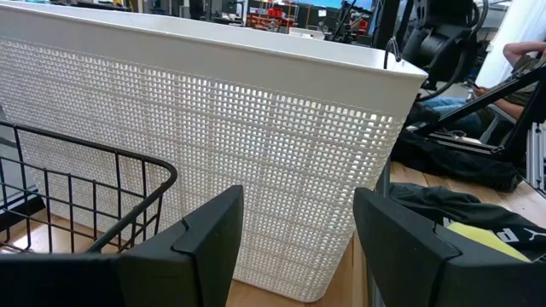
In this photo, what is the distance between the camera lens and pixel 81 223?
0.969 feet

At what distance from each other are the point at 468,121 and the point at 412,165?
0.334m

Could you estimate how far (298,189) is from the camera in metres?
0.197

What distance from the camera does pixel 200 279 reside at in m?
0.061

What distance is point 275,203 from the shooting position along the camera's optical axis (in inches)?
8.17

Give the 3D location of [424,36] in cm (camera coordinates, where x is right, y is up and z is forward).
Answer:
(24.7, 19.7, 45.1)

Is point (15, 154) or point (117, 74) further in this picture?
point (15, 154)

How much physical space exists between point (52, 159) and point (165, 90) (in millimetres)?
153

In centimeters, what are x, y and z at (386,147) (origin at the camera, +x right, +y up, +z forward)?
(6.8, 0.5, 16.7)

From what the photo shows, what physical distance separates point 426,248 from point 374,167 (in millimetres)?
116

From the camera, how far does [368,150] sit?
0.555ft

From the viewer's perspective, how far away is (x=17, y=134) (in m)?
0.237

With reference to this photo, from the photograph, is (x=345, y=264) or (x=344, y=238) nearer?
(x=344, y=238)

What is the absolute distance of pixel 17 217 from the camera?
0.306 meters

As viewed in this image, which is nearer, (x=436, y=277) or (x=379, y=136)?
(x=436, y=277)

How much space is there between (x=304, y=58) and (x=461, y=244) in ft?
0.390

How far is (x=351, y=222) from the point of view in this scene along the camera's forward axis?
20.2cm

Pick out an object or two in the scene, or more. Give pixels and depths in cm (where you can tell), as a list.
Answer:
- white slatted plastic basket [255, 146]: 18.8 cm
- black wire rack [94, 196]
